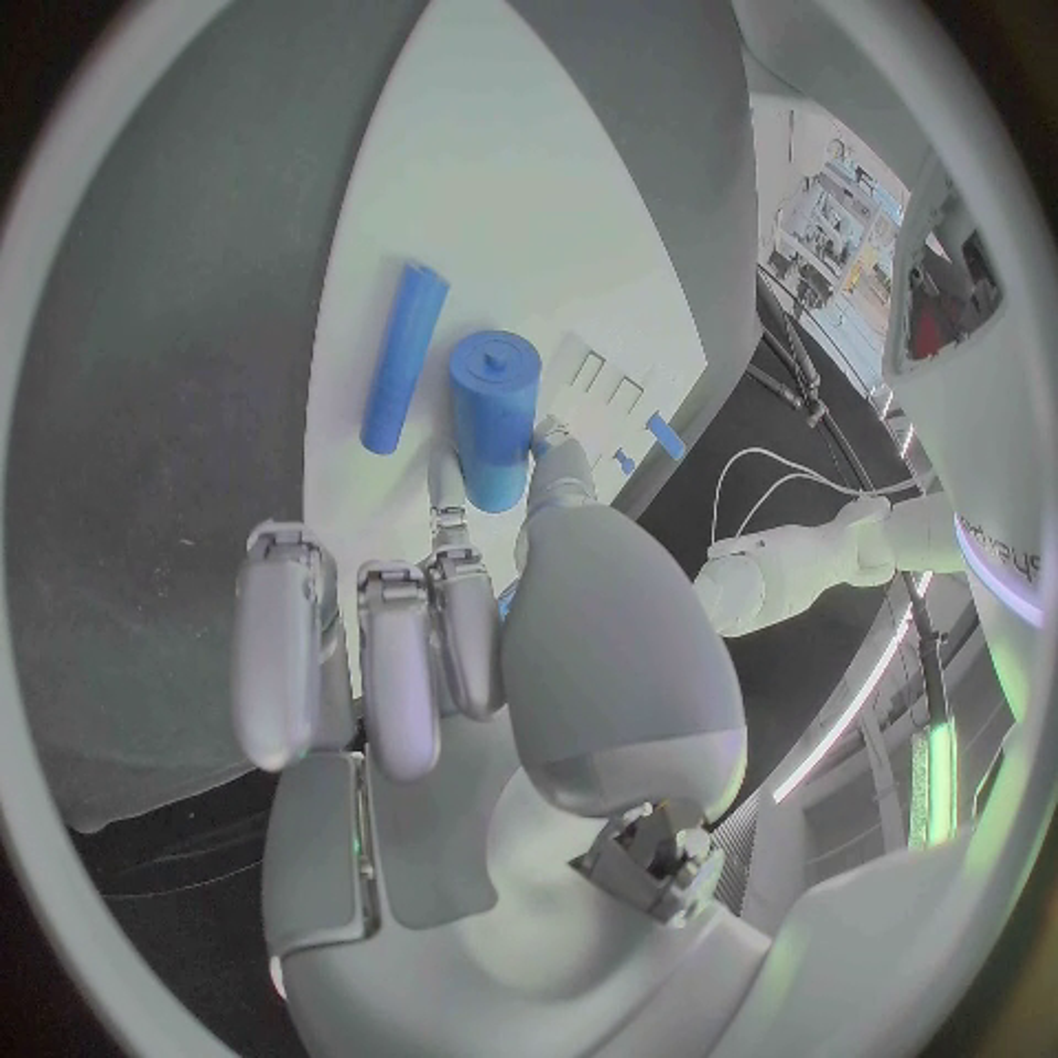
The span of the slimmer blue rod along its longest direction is 0.051 m.
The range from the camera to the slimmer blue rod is 0.077 m.
